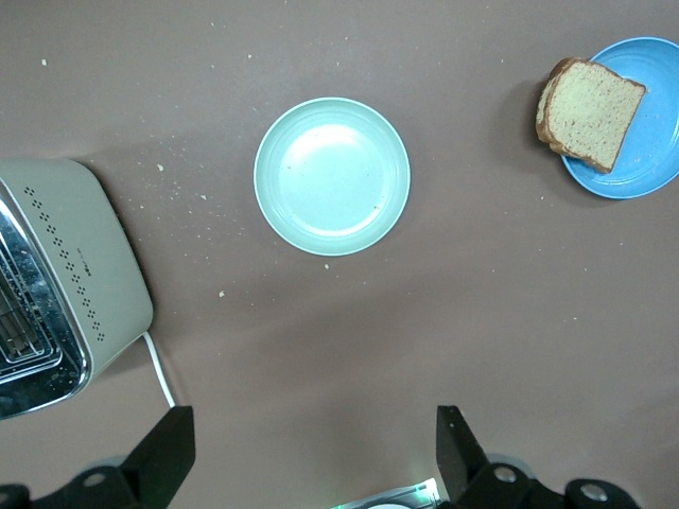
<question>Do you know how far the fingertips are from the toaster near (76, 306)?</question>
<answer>13.6 inches.</answer>
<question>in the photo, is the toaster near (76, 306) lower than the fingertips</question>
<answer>No.</answer>
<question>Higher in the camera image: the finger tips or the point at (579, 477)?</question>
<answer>The finger tips.</answer>
